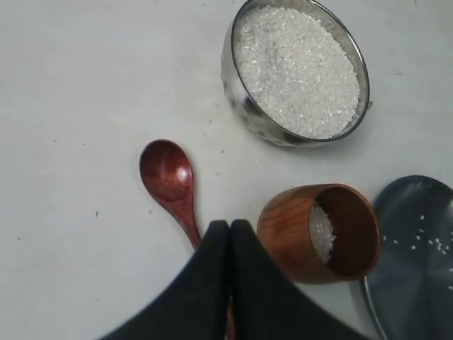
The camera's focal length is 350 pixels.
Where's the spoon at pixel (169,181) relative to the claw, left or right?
left

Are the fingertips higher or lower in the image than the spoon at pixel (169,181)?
lower

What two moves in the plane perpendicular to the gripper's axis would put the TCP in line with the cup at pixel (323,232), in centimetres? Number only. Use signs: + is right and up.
8.1, -9.5

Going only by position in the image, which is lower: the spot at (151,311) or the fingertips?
the spot at (151,311)

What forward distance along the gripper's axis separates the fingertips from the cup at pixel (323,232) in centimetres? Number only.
15.5

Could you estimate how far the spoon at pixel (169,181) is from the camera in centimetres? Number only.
27.6

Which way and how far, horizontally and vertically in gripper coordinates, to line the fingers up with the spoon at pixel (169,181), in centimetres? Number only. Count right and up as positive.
-4.6, -4.5

